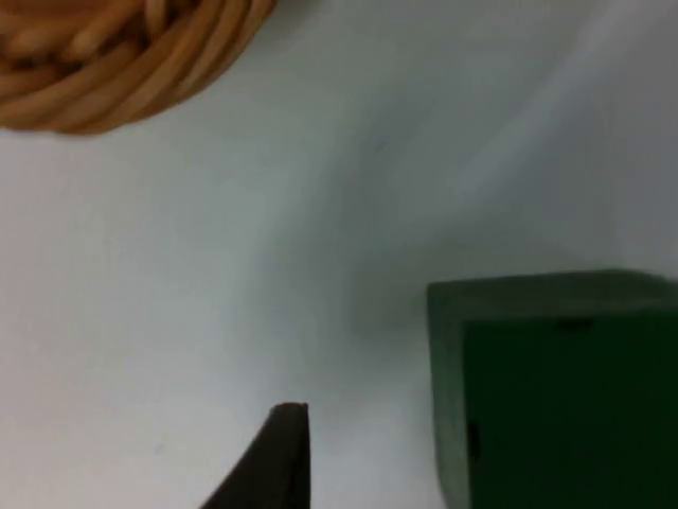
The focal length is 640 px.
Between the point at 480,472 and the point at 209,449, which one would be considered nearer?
the point at 480,472

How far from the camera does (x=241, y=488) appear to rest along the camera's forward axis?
8.6cm

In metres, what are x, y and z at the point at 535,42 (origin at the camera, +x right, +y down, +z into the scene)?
(0.047, -0.054, 0.154)

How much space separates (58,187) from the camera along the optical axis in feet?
0.51

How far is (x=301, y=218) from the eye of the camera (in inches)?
6.19

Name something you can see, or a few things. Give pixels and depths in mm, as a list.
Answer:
- green cube (561, 393): 113 mm

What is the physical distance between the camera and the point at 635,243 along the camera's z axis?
0.521 feet

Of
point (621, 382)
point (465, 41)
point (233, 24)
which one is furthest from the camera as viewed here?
point (465, 41)

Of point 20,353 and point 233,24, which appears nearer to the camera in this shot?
point 233,24

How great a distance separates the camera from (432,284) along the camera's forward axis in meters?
0.16

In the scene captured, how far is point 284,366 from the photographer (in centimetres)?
16.1

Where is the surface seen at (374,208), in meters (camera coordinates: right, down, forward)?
(0.009, -0.016, 0.157)

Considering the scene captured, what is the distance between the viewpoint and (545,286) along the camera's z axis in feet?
0.48

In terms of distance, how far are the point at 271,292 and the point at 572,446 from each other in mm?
77

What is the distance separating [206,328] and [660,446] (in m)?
0.10

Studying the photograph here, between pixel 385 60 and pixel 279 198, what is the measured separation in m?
0.04

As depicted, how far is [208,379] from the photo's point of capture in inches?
6.33

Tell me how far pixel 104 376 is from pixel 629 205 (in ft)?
0.44
